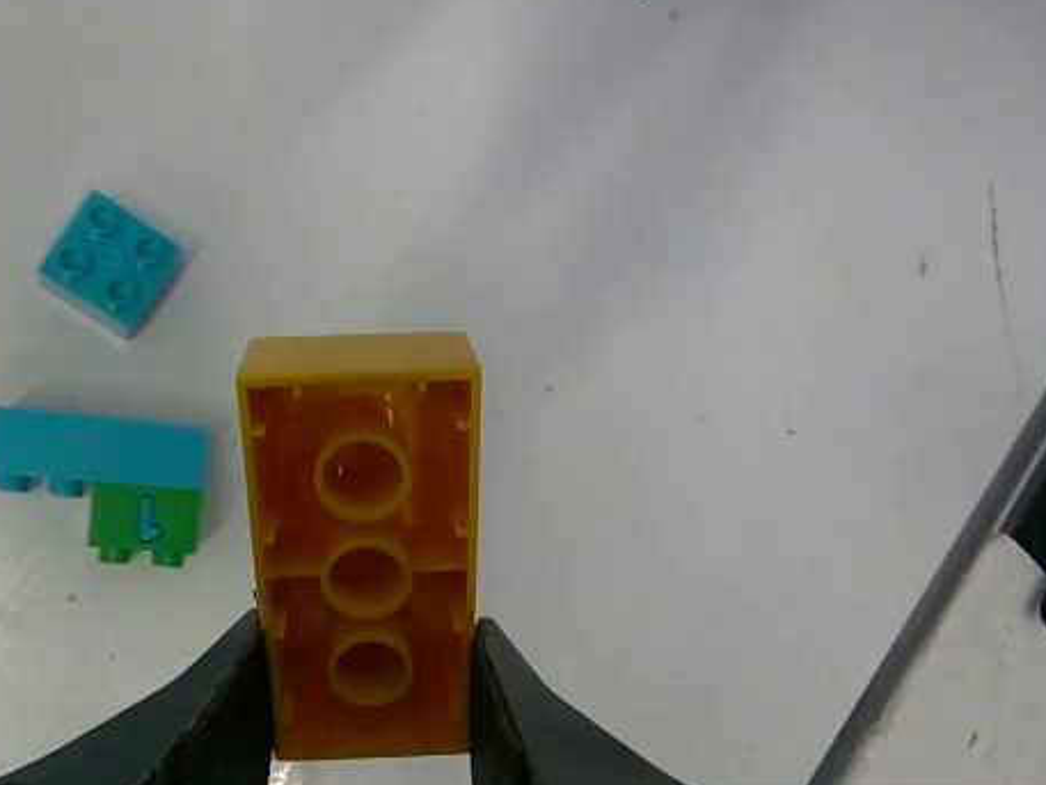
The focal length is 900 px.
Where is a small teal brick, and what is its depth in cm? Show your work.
Pixel: (108, 266)
Endpoints: (64, 233), (161, 297)
Span in the image = sqrt((161 - 64)^2 + (297 - 233)^2) = 116 px
Actual span ≈ 3.4 cm
Distance = focal length * actual span / span in the image = 900 * 3.4 / 116 = 26.4 cm
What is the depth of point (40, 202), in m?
0.285
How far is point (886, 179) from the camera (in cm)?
38.9
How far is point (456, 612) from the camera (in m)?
0.135
